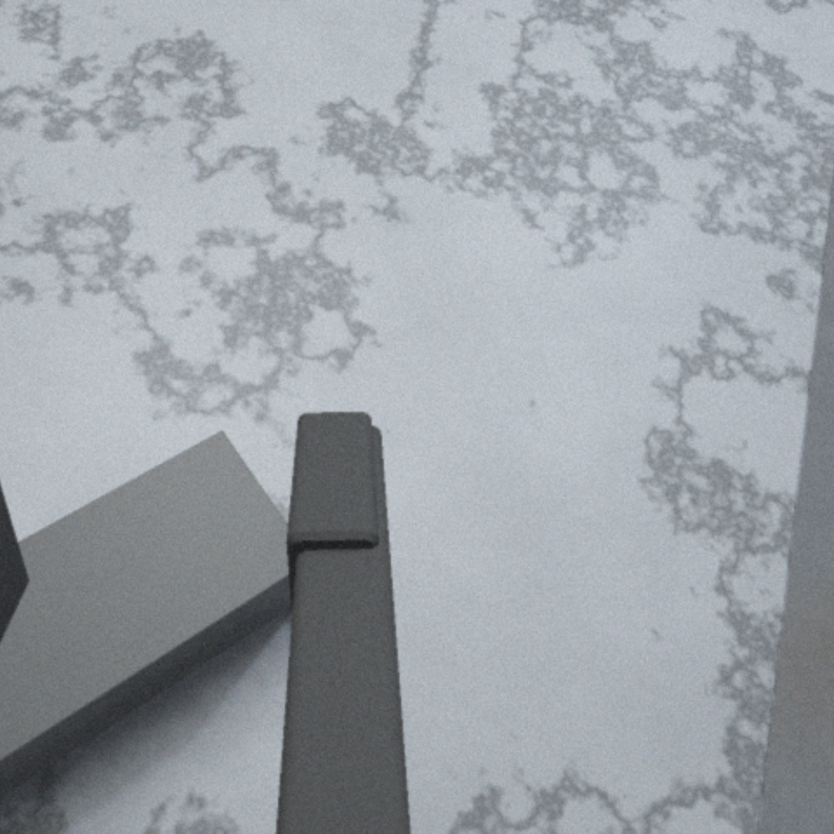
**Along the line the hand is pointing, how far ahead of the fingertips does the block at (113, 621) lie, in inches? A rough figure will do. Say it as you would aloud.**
Three inches

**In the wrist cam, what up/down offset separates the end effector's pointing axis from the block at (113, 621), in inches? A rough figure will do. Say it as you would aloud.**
Three inches down

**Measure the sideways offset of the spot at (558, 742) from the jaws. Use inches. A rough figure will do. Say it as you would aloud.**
Three inches to the right

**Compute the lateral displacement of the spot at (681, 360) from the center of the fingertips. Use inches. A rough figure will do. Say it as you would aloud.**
Six inches to the right

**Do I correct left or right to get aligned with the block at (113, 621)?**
Left

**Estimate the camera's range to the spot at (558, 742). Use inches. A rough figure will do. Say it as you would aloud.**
Nine inches

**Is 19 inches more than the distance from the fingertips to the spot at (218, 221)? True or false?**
True

